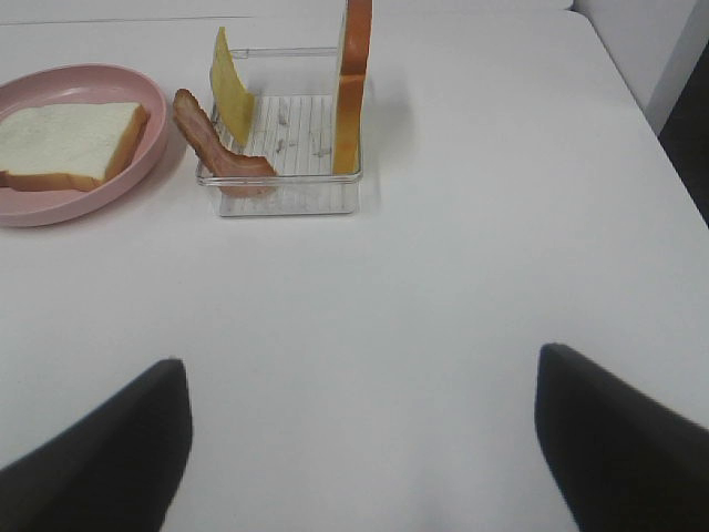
(1) In this image, which is closer: the point at (588, 490) or the point at (64, 152)? Answer in JSON.
Solution: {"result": "point at (588, 490)"}
(2) Give me the depth of the point at (222, 407). [mm] Answer in JSON.
Solution: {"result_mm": 365}
(3) Compute the depth of the point at (279, 274) in camera coordinates. [mm] Answer in JSON.
Solution: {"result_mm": 435}
(4) If I drew a straight line from the point at (588, 490) to the point at (643, 353), how long would it be in mm? Answer in JSON.
Solution: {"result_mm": 327}
(5) Find the distance between the point at (643, 353) and the camera. [mm] Answer in JSON.
Solution: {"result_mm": 384}
(6) how far away is the point at (60, 361) from the point at (64, 152)
[mm] Answer in JSON.
Solution: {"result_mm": 201}
